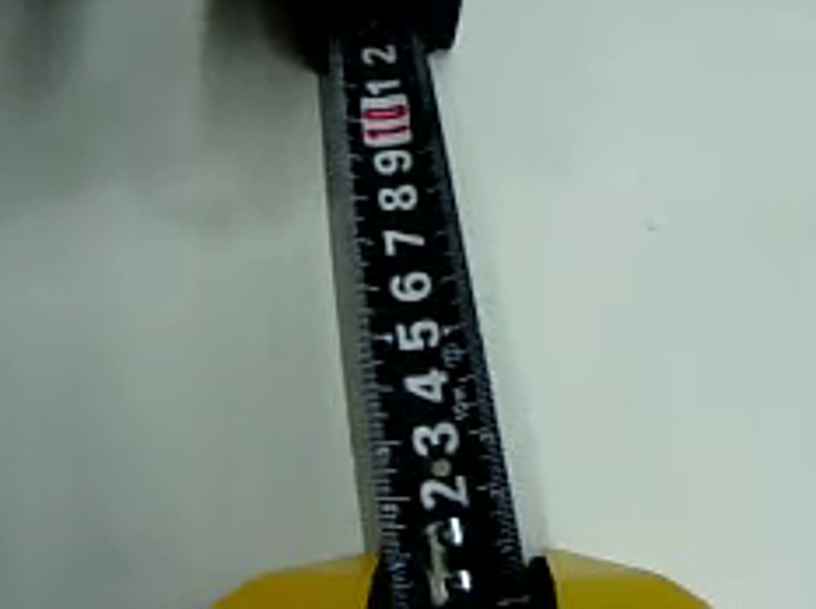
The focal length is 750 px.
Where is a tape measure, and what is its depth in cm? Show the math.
Location: (422, 397)
Edges: (343, 336), (474, 312)
Size in the image = √((474 - 343)² + (336 - 312)²) = 133 px
Actual size ≈ 2.4 cm
Distance from the camera = focal length × actual size / size in the image = 750 × 2.4 / 133 = 13.5 cm
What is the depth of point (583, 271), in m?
0.153
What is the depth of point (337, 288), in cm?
15.4
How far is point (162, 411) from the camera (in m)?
0.141
